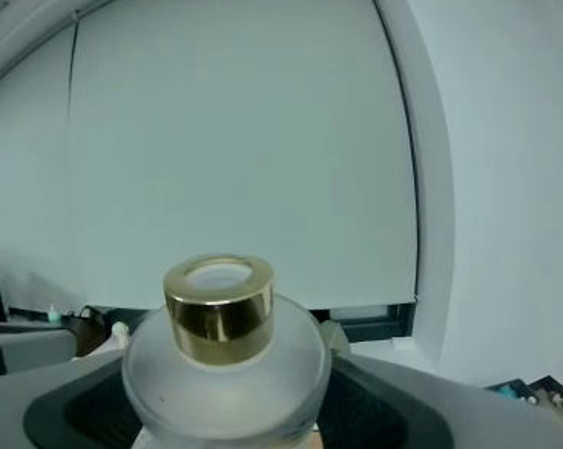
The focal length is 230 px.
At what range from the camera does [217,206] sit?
978 millimetres

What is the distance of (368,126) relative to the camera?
38.32 inches

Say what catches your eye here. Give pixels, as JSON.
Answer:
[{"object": "small container", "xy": [226, 363]}]

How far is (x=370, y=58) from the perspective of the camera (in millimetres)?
956

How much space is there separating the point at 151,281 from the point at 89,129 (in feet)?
2.984

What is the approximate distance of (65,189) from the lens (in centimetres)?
97.0

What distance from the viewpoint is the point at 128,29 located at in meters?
0.912

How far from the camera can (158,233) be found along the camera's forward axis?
981mm

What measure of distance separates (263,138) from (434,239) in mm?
831

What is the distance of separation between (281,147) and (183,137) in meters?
0.448

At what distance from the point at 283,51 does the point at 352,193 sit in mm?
719

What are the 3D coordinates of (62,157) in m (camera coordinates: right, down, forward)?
(-1.258, -0.419, 0.958)

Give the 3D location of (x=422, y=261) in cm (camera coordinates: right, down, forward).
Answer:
(64.2, 16.0, 100.4)

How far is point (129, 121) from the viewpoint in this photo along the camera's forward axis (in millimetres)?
948

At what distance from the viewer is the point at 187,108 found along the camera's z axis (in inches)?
37.43
